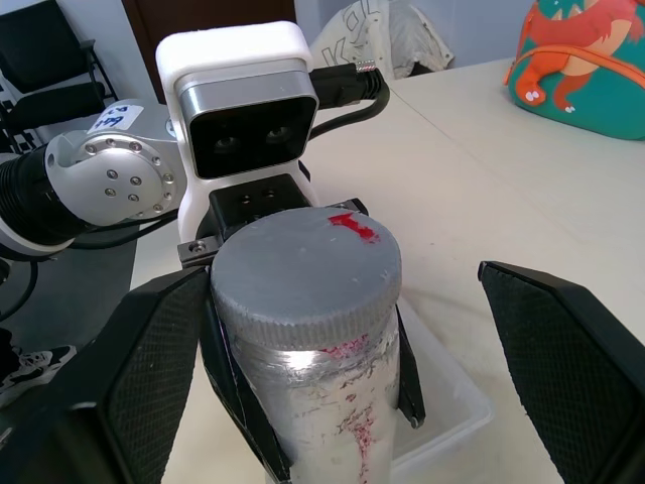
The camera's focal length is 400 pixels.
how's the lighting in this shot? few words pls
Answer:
Bright and fairly even
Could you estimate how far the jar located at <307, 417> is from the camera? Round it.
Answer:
The jar located at <307, 417> sits about 4 in away.
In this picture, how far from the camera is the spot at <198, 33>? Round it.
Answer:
Close to 4 in.
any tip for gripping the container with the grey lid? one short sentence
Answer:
Keep it upright and grip it firmly around the sides without crushing it.
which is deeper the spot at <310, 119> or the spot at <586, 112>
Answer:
It would be the spot at <586, 112>.
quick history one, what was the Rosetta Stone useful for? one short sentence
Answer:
It helped scholars decipher Egyptian hieroglyphs.
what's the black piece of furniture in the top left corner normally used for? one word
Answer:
Sitting
